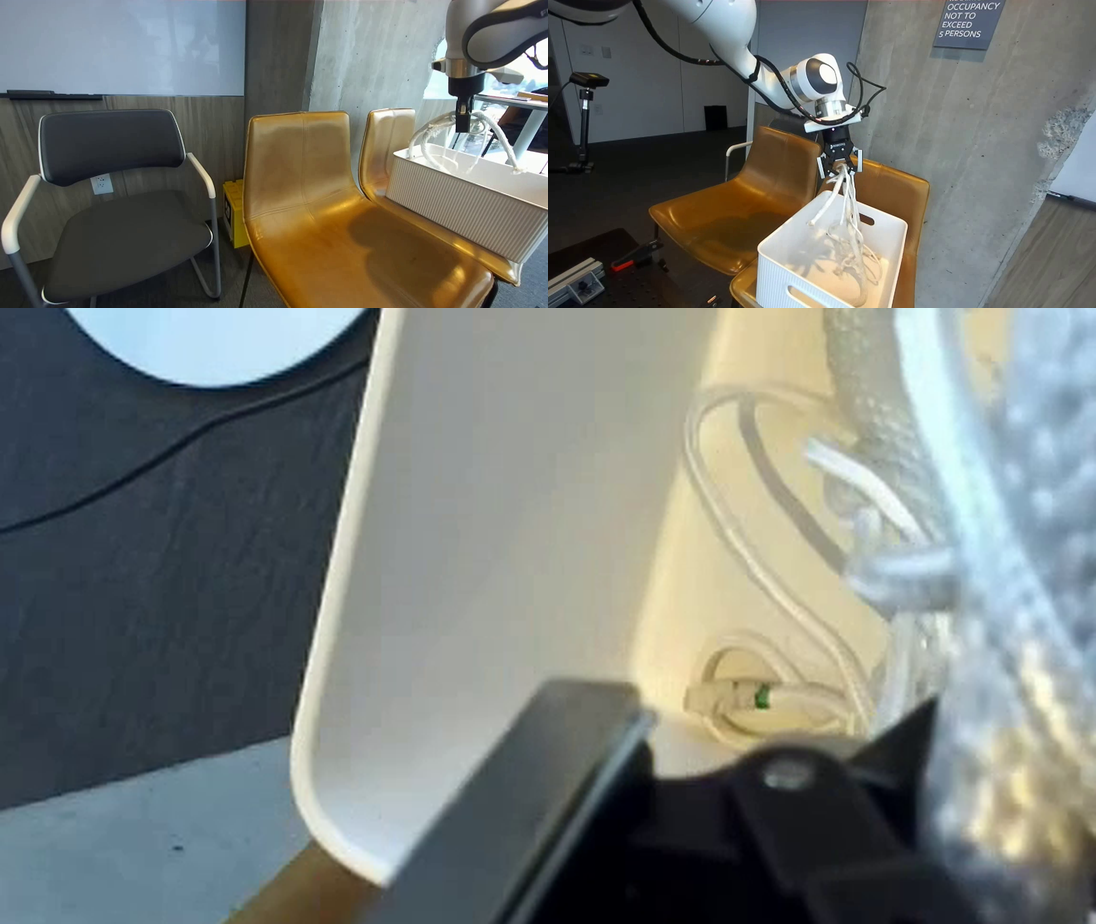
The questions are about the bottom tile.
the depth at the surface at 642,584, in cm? Seen from the camera, the surface at 642,584 lies at a depth of 49.1 cm.
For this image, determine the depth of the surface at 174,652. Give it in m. The camera is separated from the surface at 174,652 by 1.626 m.
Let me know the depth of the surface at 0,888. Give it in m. The distance between the lens and the surface at 0,888 is 0.717 m.
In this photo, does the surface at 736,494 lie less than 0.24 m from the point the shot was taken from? No
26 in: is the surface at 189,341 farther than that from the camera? Yes
